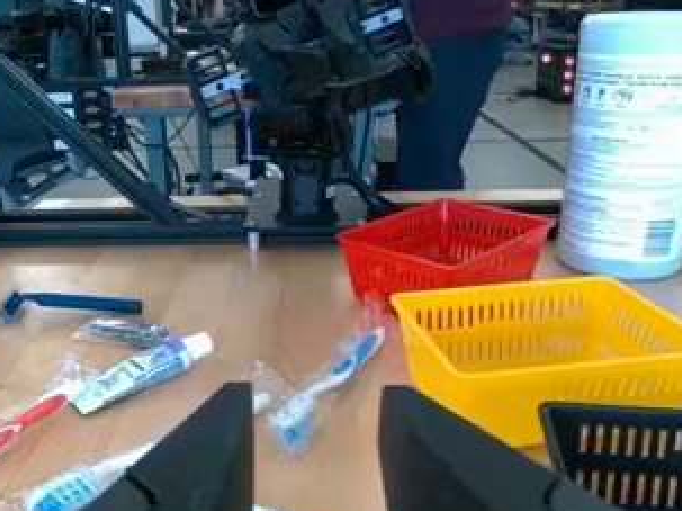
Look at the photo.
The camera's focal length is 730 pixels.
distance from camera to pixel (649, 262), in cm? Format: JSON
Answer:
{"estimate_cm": 65.5}
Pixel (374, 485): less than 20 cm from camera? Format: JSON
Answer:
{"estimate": false}
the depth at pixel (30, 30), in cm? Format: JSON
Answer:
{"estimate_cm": 187.5}
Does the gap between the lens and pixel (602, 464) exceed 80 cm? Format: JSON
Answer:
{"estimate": false}
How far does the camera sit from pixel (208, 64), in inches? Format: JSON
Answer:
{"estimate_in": 22.1}
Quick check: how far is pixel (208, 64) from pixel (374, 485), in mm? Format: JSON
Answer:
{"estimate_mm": 344}
